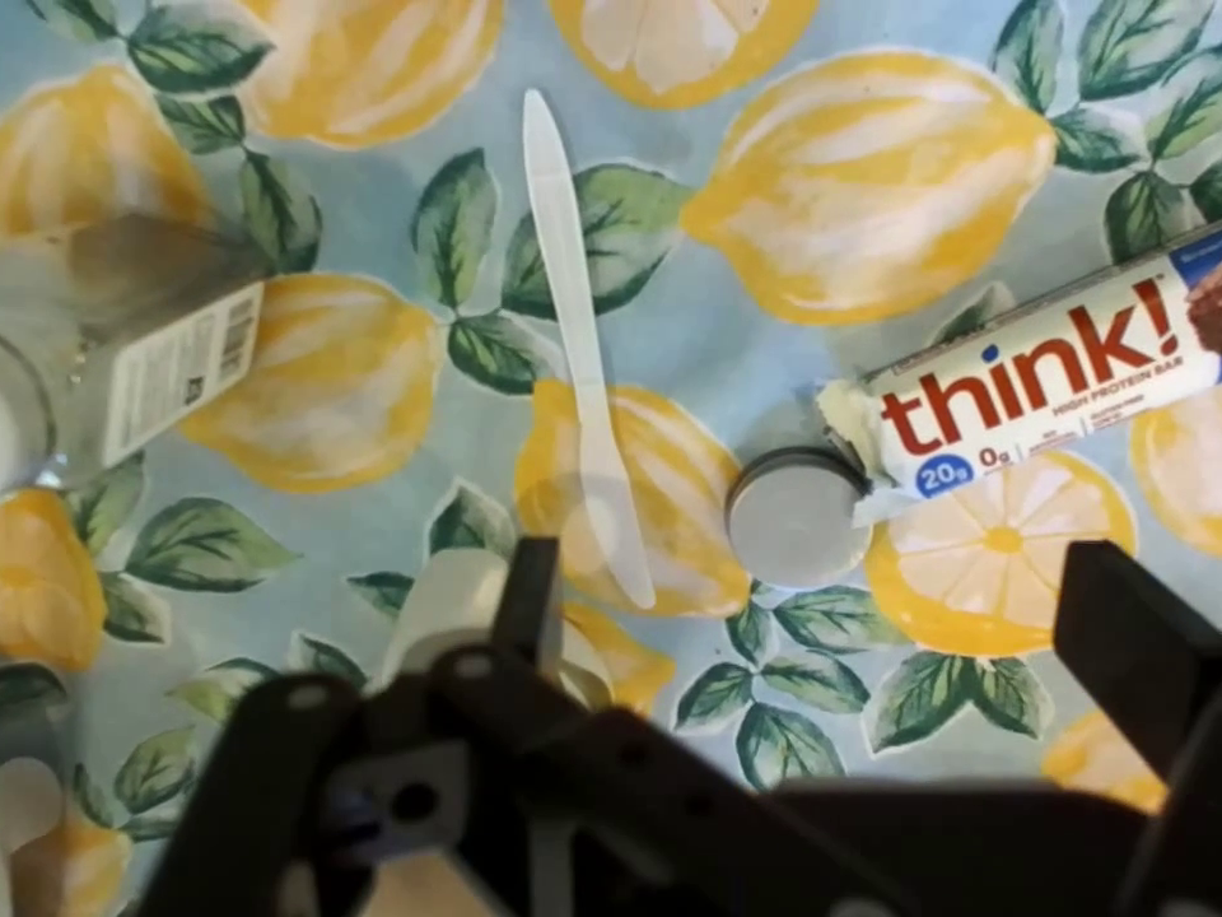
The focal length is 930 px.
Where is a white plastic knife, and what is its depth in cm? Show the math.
Position in the image: (605, 482)
Edge pixels: (529, 91), (629, 597)
Size in pixels = √((629 − 529)² + (597 − 91)²) = 516 px
Physical size ≈ 15.3 cm
Distance = focal length × physical size ÷ size in pixels = 930 × 15.3 ÷ 516 = 27.6 cm
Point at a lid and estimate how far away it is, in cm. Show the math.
Position in the image: (797, 539)
Edge pixels: (787, 448), (807, 588)
Size in pixels = √((807 − 787)² + (588 − 448)²) = 141 px
Physical size ≈ 4.4 cm
Distance = focal length × physical size ÷ size in pixels = 930 × 4.4 ÷ 141 = 29.0 cm
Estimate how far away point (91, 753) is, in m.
0.339
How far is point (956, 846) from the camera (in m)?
0.088
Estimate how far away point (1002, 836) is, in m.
0.089
